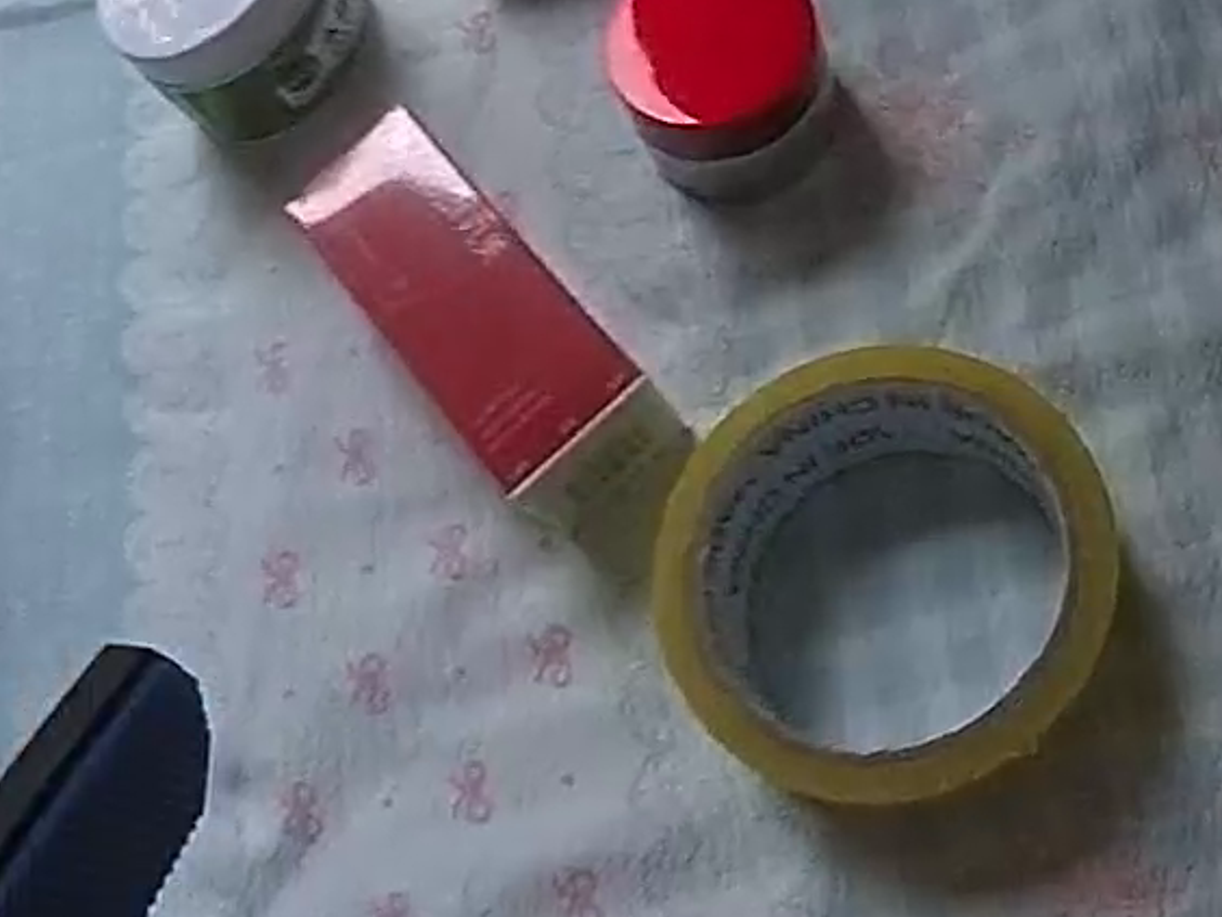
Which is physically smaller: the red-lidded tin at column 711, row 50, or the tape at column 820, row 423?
The red-lidded tin
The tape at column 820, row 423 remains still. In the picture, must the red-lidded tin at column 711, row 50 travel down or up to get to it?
Down
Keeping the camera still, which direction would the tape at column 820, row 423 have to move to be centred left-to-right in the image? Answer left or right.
Left
